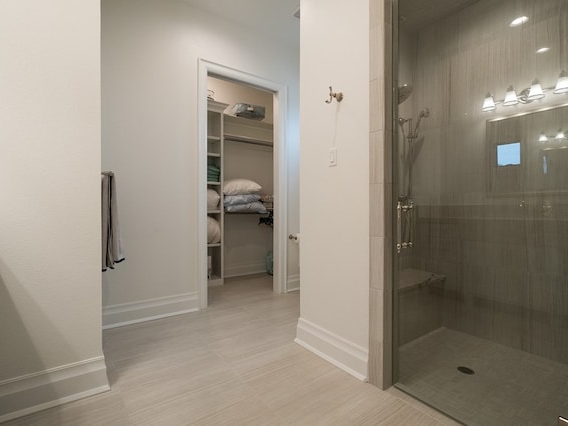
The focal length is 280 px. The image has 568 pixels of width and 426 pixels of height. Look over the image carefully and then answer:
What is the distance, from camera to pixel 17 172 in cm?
128

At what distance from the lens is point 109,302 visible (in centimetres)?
223

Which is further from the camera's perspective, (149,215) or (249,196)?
(249,196)

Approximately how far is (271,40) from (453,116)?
7.76ft

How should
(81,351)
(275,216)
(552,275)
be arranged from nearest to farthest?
(552,275), (81,351), (275,216)

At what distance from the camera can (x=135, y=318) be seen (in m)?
2.32

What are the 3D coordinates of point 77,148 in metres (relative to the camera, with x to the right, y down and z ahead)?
(-1.04, -0.32, 1.41)

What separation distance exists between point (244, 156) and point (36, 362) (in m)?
3.19

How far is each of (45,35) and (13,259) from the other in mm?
1061

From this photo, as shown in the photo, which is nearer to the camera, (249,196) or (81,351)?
(81,351)

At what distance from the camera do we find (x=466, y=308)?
4.75 feet

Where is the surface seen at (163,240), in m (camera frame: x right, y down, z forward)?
(-1.06, 0.24, 2.48)

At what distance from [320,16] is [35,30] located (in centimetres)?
155

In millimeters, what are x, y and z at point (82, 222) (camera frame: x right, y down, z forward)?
(-1022, 48, 1420)

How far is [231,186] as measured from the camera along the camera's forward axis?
3565 millimetres

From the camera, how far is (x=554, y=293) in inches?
45.5

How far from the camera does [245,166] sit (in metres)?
4.06

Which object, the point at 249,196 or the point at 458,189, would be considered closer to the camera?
the point at 458,189

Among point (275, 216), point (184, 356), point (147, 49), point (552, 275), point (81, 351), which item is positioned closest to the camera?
point (552, 275)

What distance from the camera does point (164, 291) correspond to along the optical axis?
8.08ft

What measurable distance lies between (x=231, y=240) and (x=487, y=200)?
3.14 m

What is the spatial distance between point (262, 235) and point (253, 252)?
29cm

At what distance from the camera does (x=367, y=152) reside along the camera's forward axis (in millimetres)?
1546
